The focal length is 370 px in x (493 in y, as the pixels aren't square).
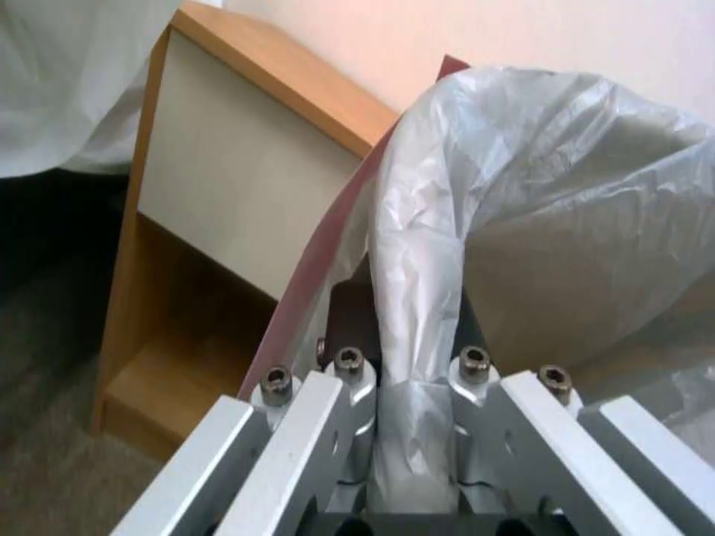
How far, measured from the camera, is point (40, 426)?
490mm

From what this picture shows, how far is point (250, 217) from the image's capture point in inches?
14.73

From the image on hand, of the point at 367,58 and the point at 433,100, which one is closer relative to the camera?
the point at 433,100

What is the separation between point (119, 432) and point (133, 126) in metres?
0.330

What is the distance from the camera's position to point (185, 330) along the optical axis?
2.039ft

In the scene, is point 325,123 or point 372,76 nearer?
point 325,123

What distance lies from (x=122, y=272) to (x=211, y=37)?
0.778 ft

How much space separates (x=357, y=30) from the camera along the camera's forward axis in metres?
0.617

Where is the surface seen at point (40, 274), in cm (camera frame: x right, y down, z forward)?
(-54.4, 0.7, 62.1)

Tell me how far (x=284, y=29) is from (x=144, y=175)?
36.4 centimetres

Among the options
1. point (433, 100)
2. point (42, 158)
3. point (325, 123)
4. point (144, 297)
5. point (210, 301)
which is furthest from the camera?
point (210, 301)

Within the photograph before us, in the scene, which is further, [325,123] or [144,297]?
[144,297]

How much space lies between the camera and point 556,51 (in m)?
0.577

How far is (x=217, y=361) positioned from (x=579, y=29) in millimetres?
707

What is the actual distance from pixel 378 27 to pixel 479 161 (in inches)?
21.62

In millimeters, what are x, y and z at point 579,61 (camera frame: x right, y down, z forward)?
(354, -248, 576)

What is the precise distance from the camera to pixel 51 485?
18.06 inches

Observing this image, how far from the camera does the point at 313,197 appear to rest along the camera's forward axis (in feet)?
1.170

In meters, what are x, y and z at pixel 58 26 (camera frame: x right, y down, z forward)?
(-0.176, -0.107, 0.212)

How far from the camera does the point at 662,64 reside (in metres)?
0.555

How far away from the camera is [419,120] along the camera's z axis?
0.131 m

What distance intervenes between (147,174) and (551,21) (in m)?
0.597

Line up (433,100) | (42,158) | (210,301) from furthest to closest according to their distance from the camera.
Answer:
(210,301)
(42,158)
(433,100)
